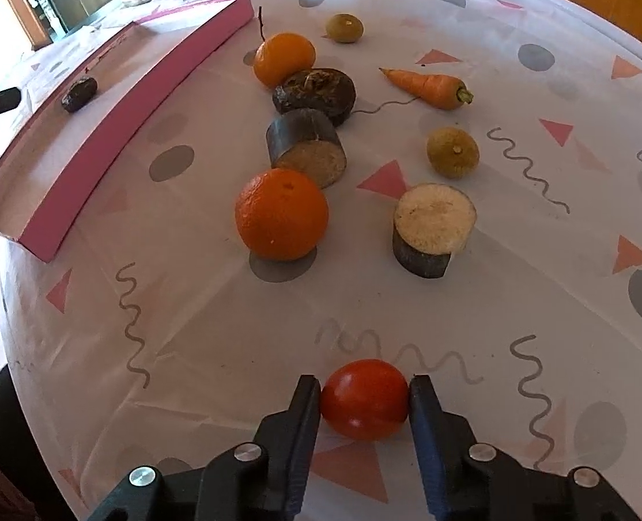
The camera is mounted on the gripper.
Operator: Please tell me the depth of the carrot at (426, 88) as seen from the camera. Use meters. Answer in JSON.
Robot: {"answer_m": 0.191}
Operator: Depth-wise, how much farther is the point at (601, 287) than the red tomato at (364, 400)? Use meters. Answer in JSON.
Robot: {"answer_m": 0.026}
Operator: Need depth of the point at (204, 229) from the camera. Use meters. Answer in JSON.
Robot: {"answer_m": 0.173}
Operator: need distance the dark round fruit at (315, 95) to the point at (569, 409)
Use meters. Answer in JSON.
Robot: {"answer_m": 0.199}
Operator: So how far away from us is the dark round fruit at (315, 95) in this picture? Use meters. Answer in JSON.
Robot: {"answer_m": 0.182}
